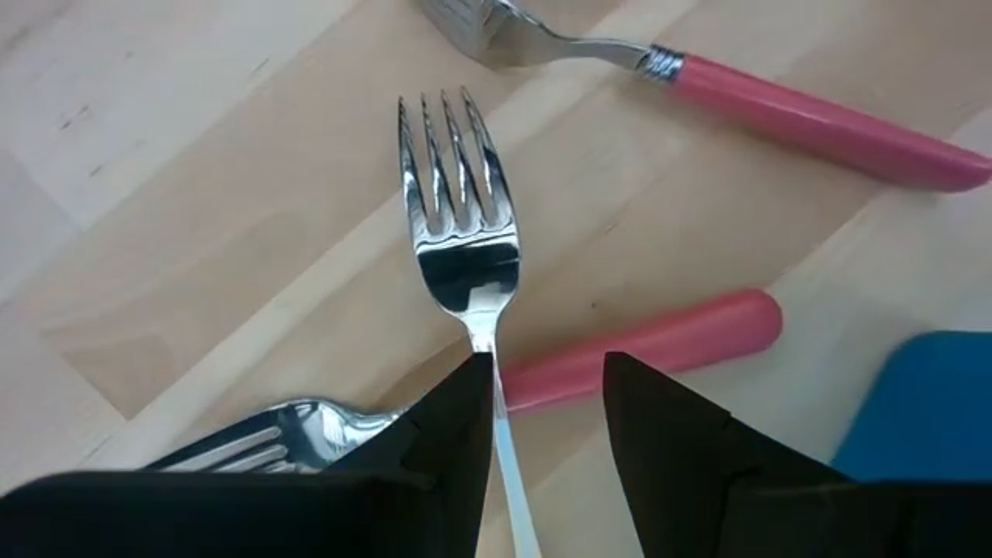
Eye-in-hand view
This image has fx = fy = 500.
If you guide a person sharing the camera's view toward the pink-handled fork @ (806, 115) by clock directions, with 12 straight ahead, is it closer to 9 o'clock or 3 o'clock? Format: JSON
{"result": "3 o'clock"}
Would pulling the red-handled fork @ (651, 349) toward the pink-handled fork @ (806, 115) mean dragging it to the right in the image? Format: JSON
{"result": "yes"}
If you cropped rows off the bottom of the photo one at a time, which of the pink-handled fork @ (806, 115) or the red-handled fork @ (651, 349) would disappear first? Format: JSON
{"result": "the red-handled fork"}
